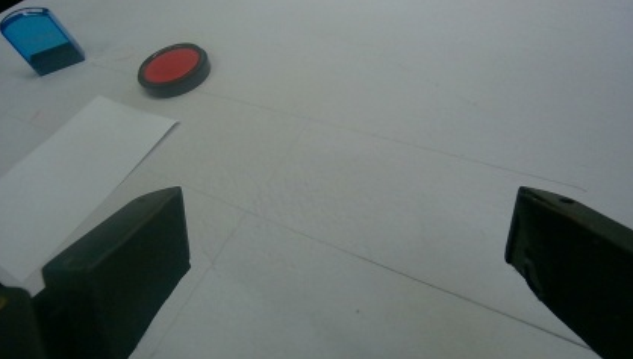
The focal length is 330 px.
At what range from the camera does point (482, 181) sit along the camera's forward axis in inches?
8.16

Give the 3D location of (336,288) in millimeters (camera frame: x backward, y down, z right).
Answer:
(-180, 60, 11)

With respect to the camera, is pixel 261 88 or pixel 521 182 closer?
pixel 521 182

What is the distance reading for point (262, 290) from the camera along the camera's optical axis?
0.185 metres

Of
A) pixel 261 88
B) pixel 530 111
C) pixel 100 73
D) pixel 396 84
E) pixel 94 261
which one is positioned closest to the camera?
pixel 94 261

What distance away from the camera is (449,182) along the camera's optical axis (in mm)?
210

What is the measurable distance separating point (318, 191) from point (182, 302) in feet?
0.343

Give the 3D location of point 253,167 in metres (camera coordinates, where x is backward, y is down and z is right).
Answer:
(-0.240, -0.009, -0.046)

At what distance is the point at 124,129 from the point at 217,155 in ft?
0.330

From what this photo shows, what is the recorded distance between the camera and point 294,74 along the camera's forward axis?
0.299 metres

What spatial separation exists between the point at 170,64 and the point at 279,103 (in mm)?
126

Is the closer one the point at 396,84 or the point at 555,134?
the point at 555,134

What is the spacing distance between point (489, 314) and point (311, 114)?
18.1cm

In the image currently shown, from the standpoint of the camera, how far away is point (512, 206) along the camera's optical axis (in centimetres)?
19.4

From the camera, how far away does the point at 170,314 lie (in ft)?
0.604

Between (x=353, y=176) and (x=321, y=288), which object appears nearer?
(x=321, y=288)

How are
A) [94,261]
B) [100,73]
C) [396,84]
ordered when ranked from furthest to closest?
1. [100,73]
2. [396,84]
3. [94,261]

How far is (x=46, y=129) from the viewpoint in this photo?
301mm

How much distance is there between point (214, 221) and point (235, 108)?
11.1 centimetres

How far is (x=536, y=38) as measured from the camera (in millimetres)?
285

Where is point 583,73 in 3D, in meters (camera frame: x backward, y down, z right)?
(-0.252, -0.082, 0.206)

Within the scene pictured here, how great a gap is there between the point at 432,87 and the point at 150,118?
242 millimetres

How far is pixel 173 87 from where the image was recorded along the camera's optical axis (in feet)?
0.972
